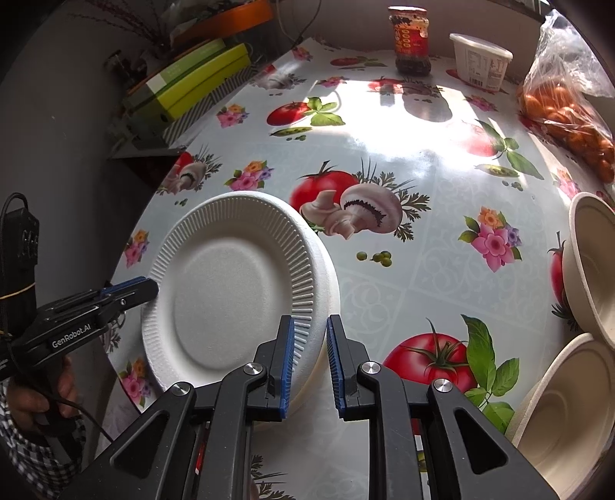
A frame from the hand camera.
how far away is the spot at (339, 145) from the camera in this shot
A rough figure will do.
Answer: 0.23 meters.
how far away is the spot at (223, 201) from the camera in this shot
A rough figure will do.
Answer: 0.17 meters.
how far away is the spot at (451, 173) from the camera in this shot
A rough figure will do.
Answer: 0.18 meters.
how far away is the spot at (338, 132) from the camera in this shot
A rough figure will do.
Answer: 0.24 meters.
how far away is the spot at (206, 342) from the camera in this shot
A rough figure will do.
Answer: 0.15 meters.
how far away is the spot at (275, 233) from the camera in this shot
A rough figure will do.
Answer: 0.15 meters.
